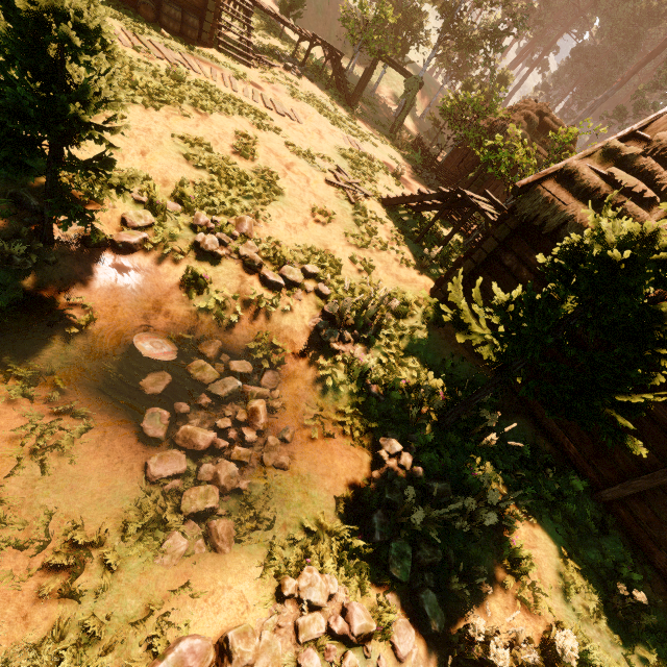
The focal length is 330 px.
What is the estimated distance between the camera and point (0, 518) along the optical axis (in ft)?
12.2

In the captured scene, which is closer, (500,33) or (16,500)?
(16,500)

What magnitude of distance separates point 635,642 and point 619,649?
0.39m

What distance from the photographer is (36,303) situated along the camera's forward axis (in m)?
5.23

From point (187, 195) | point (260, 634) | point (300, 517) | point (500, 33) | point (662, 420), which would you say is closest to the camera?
point (260, 634)

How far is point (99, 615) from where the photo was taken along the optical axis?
3.53m

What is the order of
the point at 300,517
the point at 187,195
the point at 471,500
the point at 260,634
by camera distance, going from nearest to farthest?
the point at 260,634
the point at 300,517
the point at 471,500
the point at 187,195

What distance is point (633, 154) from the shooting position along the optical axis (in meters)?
7.11

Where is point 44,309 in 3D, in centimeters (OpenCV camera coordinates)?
(-455, -39, 525)

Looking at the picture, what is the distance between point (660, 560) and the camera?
6449 millimetres

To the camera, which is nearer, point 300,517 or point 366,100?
point 300,517

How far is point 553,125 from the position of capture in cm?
2036

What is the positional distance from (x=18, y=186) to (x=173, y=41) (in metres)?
11.5

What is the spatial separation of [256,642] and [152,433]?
10.0ft

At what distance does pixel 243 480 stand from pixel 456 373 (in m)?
5.39

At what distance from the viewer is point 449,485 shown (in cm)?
618

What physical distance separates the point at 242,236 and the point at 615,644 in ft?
33.3

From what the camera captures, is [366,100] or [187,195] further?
[366,100]

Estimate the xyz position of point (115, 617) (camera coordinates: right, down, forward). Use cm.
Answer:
(-236, 307, 360)

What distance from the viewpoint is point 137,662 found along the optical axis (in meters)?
3.31

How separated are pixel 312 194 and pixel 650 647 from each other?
12251 mm

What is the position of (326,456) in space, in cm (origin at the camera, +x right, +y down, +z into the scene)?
(-13, 228, 617)

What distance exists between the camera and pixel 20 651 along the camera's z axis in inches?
121
